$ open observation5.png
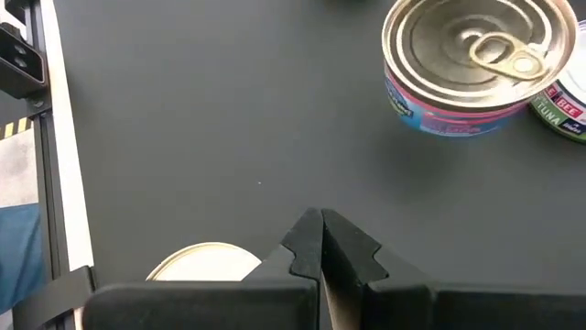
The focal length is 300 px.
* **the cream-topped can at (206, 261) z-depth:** 162 mm
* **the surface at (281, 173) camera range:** 224 mm
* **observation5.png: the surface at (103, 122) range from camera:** 265 mm
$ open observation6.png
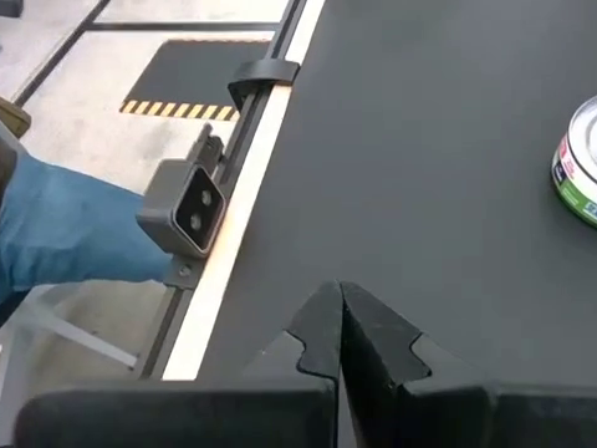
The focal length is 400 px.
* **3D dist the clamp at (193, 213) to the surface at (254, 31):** 1776 mm
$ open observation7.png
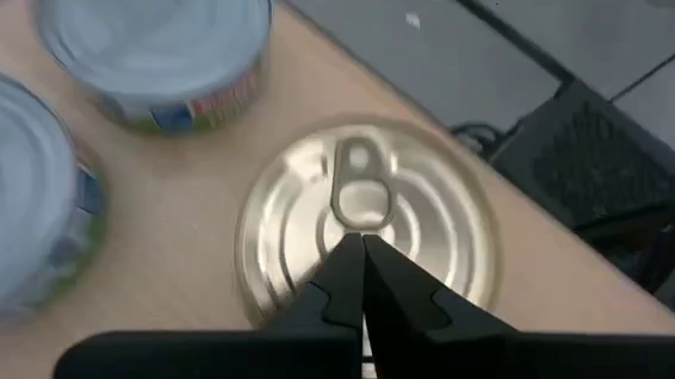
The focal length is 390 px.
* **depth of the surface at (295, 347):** 35 mm
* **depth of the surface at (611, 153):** 605 mm
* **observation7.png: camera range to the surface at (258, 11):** 148 mm
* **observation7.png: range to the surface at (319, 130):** 172 mm
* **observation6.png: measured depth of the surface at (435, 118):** 289 mm
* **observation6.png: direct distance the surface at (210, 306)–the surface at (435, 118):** 202 mm
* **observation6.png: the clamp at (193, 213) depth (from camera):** 237 mm
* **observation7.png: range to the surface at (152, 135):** 157 mm
